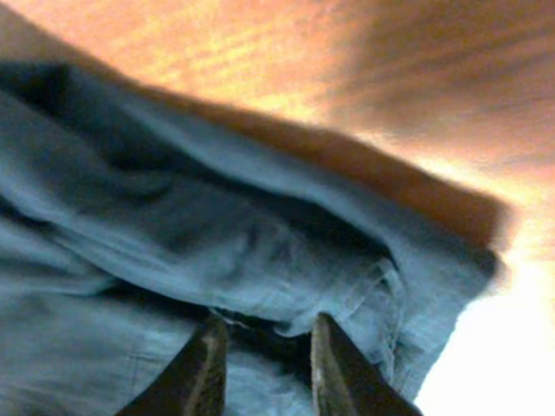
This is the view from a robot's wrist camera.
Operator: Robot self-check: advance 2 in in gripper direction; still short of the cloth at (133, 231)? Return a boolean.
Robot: true
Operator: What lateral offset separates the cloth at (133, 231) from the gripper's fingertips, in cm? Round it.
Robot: In the left-right direction, the cloth at (133, 231) is displaced from the claw by 6 cm left.
